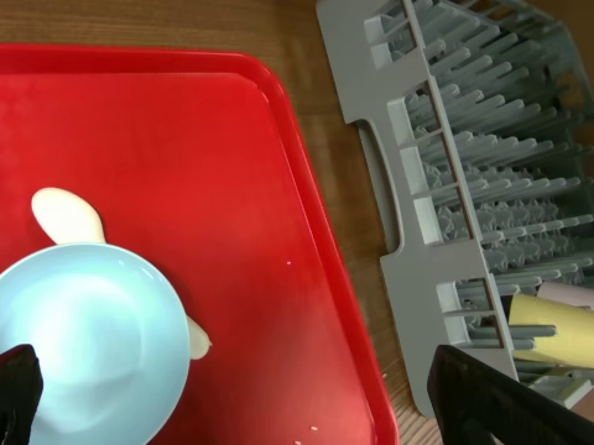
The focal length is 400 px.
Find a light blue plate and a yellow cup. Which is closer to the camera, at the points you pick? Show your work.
Light blue plate: pixel (82, 300), depth ≈ 25.1 cm
Yellow cup: pixel (579, 345), depth ≈ 39.0 cm
Depths: 25.1 < 39.0
Answer: light blue plate
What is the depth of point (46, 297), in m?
0.240
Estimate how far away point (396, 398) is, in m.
0.392
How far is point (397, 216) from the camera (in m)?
0.403
